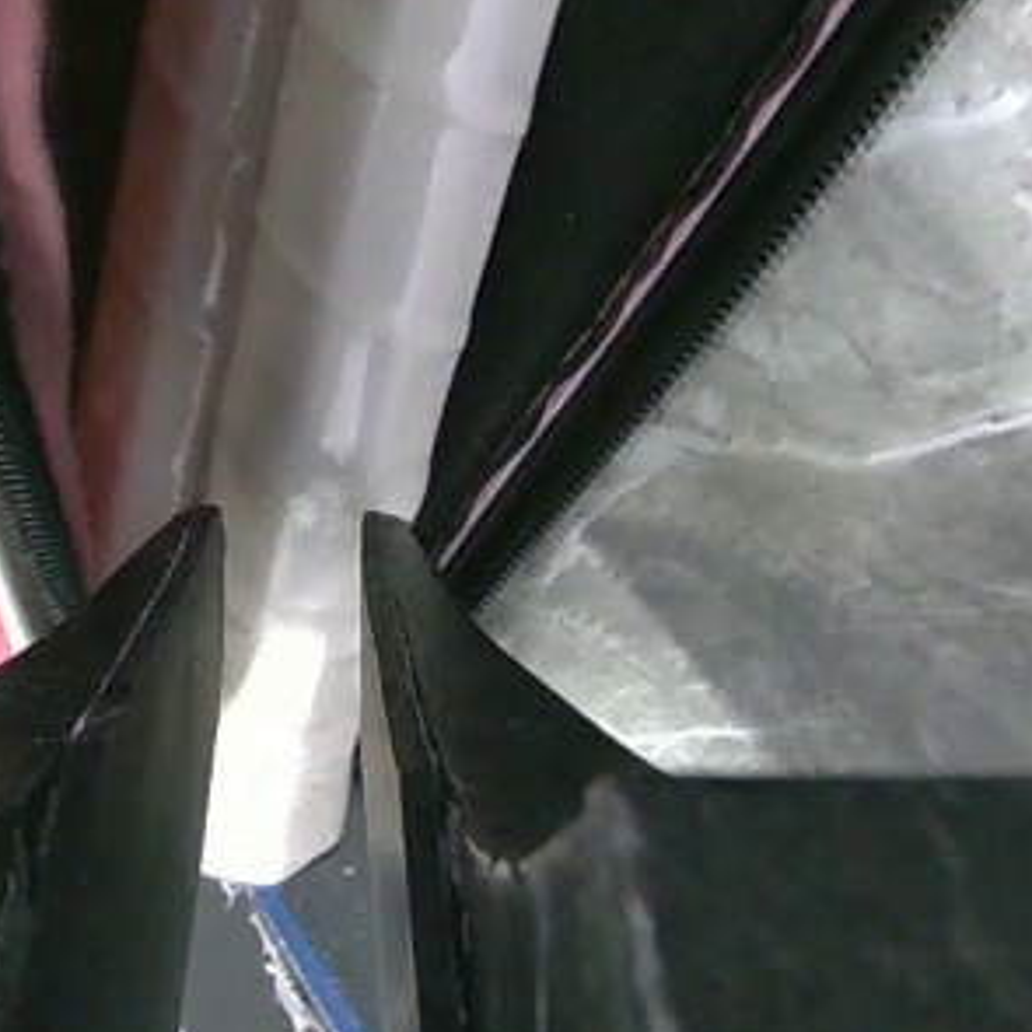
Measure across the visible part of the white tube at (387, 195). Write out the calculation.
Real size: about 2.6 cm
Edge pixels: (270, 168), (495, 221)
Size in pixels = sqrt((495 - 270)^2 + (221 - 168)^2) = 231 px
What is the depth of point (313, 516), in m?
0.163
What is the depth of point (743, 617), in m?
0.152
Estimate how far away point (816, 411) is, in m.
0.139
